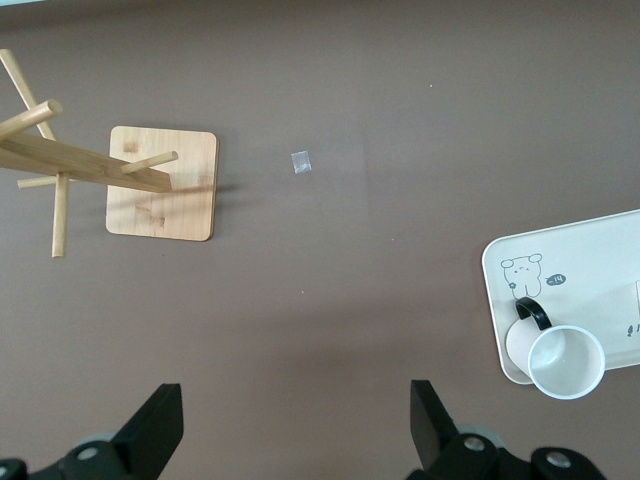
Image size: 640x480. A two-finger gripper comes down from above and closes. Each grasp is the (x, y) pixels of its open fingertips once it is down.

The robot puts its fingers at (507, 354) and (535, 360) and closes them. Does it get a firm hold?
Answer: Yes

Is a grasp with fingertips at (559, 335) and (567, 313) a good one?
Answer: Yes

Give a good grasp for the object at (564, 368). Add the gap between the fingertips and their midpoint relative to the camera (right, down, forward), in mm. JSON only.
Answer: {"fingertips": [[560, 335], [577, 317]], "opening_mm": 32, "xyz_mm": [324, 108, 505]}

